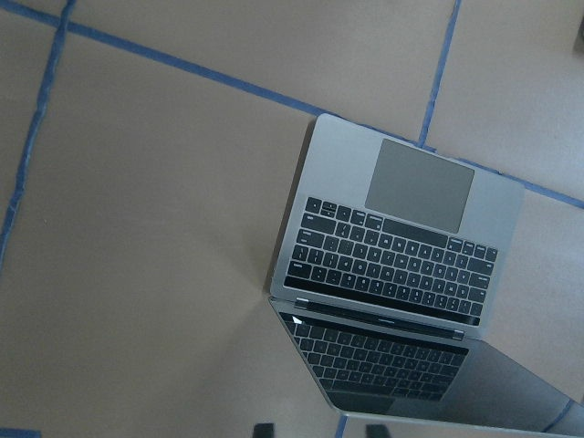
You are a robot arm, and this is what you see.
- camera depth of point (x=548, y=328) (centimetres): 60.7
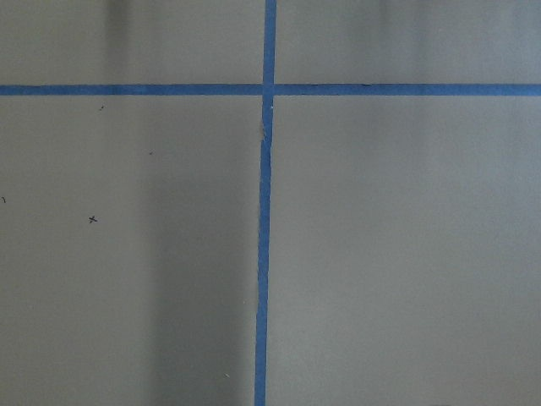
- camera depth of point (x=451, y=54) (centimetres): 34.6
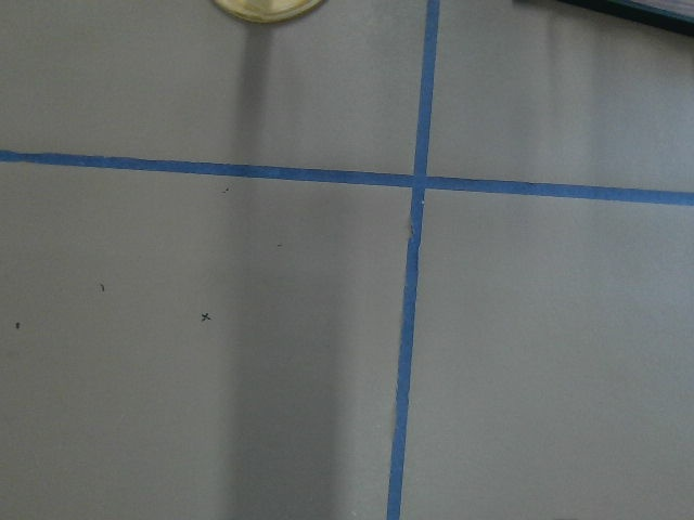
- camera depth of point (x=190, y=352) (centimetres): 42.7
